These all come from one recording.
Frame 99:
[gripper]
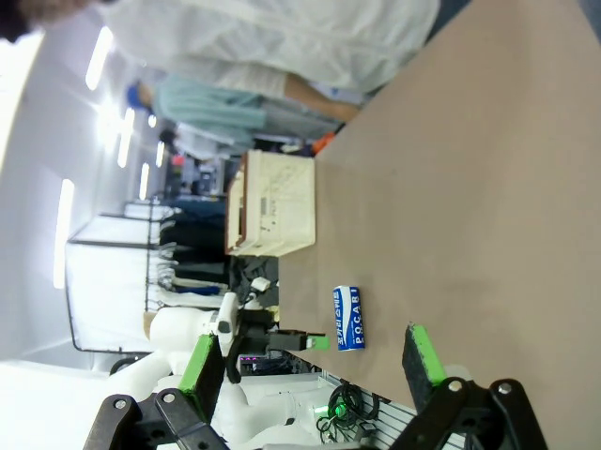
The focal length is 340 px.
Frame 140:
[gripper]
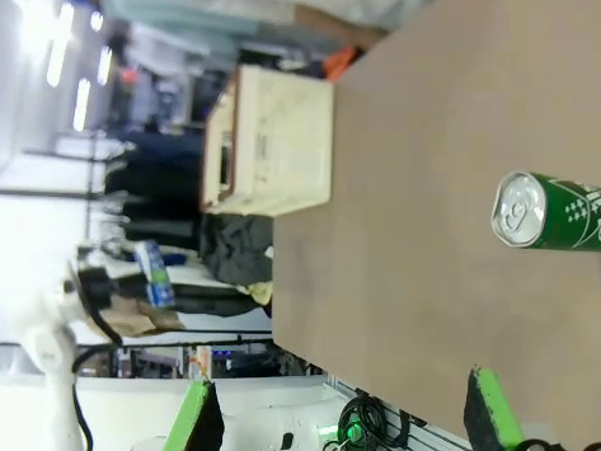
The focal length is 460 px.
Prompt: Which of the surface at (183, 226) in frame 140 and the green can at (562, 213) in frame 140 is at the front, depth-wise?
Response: The green can at (562, 213) in frame 140.

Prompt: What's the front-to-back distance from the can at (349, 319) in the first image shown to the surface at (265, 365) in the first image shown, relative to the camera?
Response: 2.06 m.

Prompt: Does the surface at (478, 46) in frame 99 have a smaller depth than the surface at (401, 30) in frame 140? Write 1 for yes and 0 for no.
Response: 1

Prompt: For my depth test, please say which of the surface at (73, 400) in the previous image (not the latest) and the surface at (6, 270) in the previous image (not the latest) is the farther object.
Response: The surface at (6, 270) in the previous image (not the latest).

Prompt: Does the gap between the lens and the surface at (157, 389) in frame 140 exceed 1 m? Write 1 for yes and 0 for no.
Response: 1

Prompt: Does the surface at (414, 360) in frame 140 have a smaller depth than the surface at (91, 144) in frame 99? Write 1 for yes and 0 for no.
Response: 1

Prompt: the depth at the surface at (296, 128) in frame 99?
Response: 1.84 m.

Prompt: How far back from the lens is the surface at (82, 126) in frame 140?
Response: 2.95 m.

